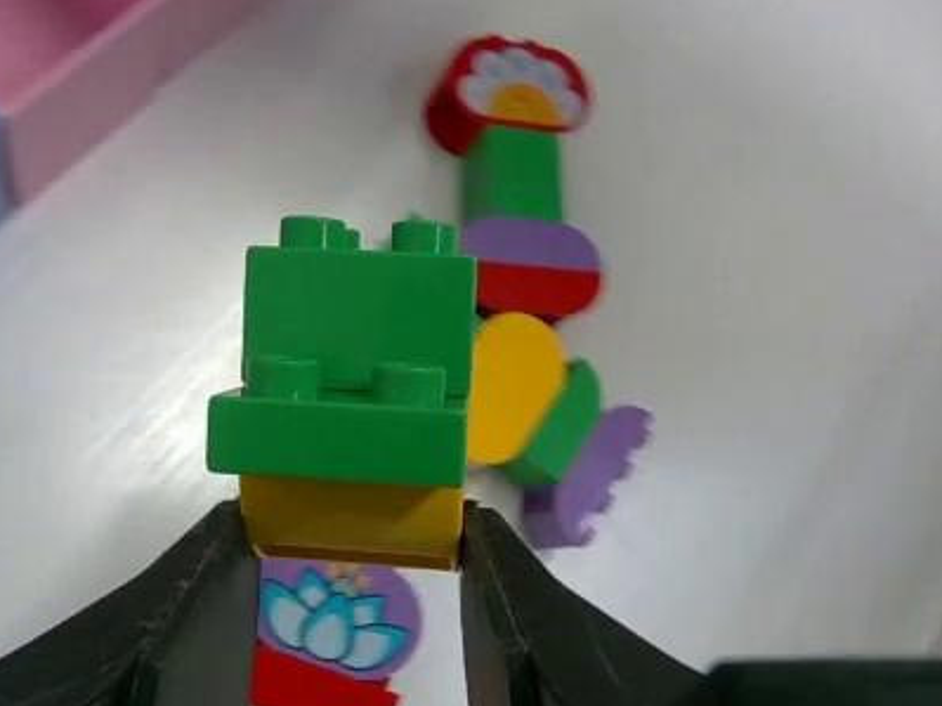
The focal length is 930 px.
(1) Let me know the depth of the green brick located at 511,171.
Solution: Roughly 14.4 in from the viewpoint.
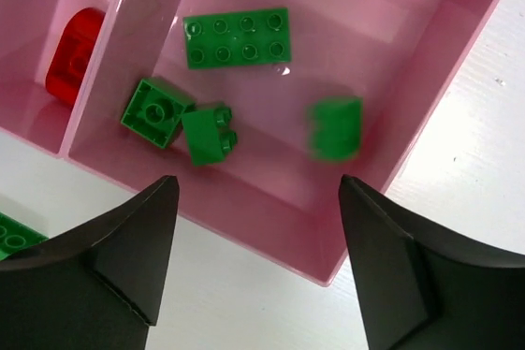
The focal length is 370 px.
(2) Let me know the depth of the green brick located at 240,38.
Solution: Roughly 8.6 in from the viewpoint.
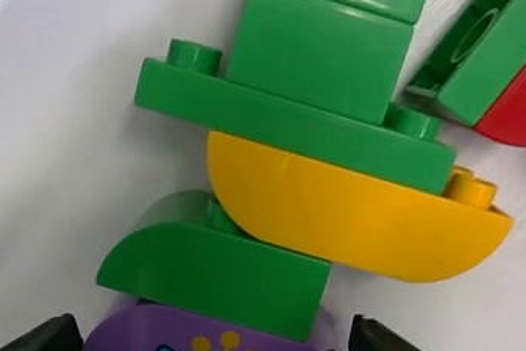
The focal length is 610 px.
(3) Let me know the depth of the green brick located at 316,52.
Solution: Roughly 4.4 in from the viewpoint.
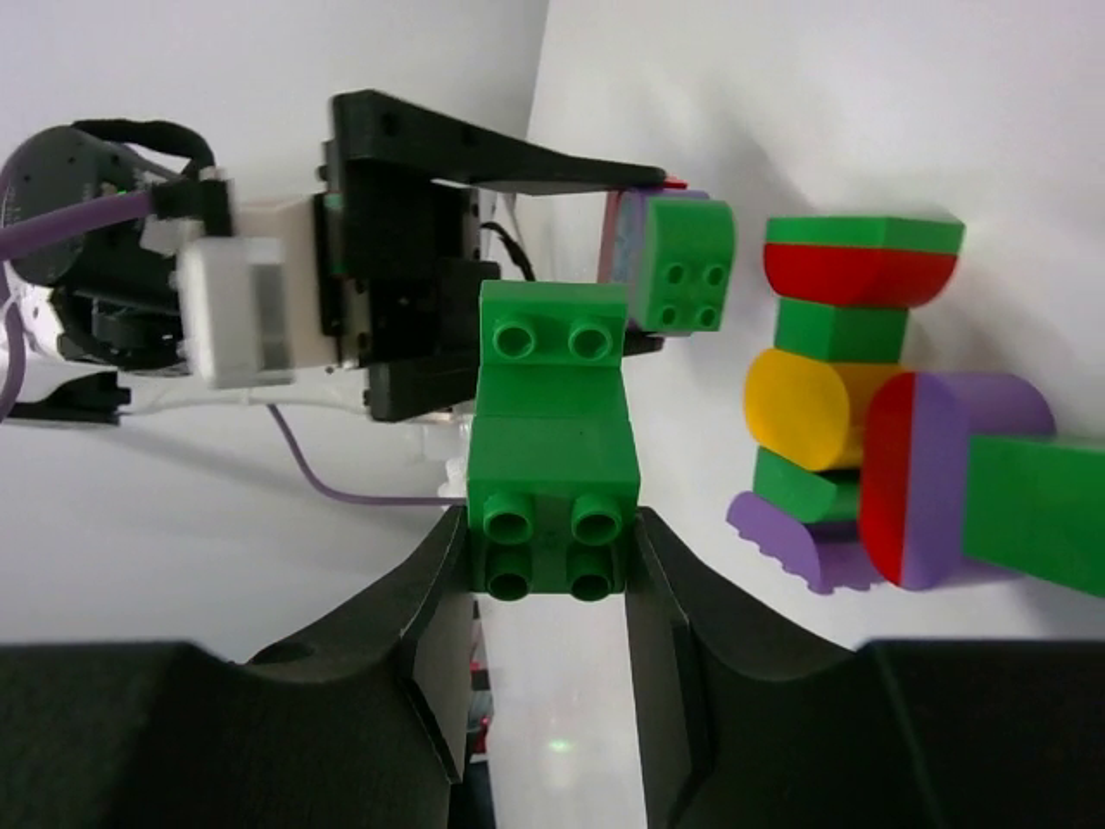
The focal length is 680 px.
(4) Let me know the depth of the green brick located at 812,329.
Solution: Roughly 9.2 in from the viewpoint.
